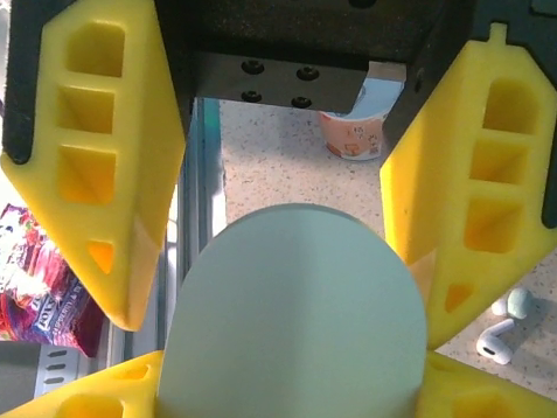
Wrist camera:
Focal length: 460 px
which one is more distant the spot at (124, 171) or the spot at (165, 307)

spot at (165, 307)

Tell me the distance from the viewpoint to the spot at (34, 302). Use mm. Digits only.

372

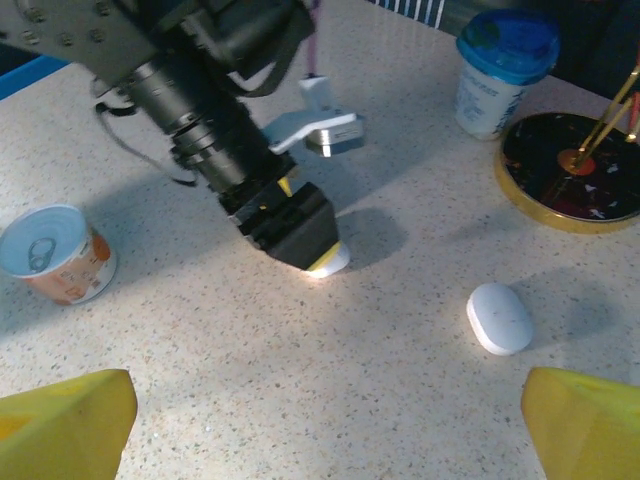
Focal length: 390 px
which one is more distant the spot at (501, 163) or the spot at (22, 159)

spot at (22, 159)

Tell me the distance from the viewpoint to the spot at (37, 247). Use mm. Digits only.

331

